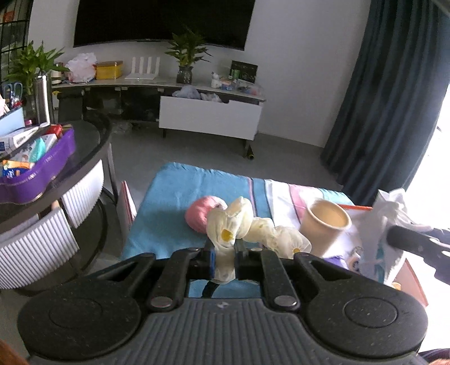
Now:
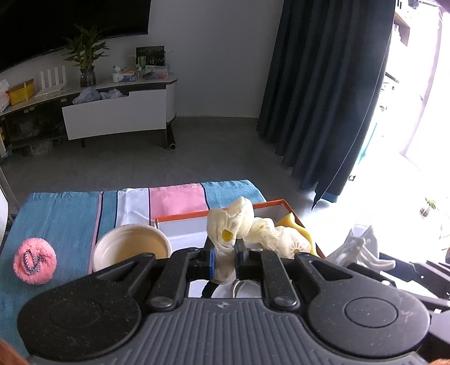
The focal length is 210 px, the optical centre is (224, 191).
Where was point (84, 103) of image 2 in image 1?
[184, 98]
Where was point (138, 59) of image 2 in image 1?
[232, 71]
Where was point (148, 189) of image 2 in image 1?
[286, 184]
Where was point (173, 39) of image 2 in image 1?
[265, 61]
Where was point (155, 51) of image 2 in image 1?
[248, 68]
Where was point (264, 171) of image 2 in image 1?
hidden
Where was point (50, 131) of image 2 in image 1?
[135, 114]
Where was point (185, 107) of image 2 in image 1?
[263, 124]
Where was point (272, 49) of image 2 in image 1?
[345, 88]
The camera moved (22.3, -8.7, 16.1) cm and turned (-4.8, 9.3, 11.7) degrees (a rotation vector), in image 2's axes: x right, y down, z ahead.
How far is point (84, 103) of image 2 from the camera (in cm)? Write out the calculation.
Match in image 1: (184, 98)
Lens distortion: too large to triangulate
Depth by eye: about 85.1 cm
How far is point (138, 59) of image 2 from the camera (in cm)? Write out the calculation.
Match in image 1: (232, 71)
Lens distortion: too large to triangulate
Depth by eye: about 109.3 cm
